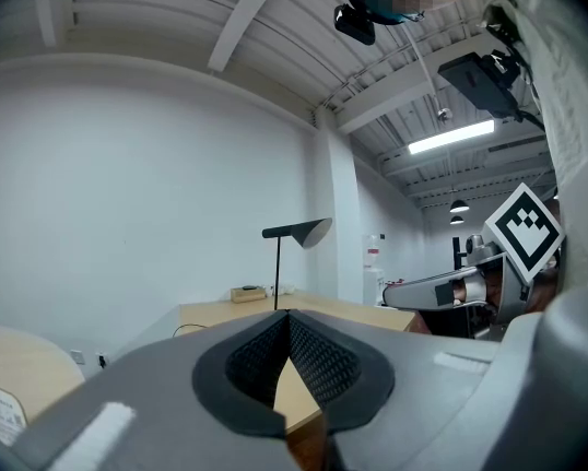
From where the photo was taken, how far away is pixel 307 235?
1.856 feet

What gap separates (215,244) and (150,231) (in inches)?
17.40

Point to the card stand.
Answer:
(1, 409)

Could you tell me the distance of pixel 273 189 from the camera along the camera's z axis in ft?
4.740

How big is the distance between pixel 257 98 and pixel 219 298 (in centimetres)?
181.6

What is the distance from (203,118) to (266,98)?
68.3 centimetres

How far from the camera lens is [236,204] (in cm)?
120.7

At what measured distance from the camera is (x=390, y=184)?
3551 millimetres

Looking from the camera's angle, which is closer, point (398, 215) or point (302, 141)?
point (302, 141)

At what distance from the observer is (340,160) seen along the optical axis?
5.960ft

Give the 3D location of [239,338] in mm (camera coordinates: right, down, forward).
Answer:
(-27, 52, 73)

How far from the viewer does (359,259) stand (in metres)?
1.811

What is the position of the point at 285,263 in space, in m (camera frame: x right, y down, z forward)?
(-0.072, 0.255, 1.459)

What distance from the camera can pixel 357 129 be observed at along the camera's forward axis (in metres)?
2.362

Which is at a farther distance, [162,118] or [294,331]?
[162,118]

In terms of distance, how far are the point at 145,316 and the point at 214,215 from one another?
81.6 centimetres

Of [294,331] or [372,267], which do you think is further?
[372,267]

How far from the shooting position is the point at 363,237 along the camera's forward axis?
7.070 feet
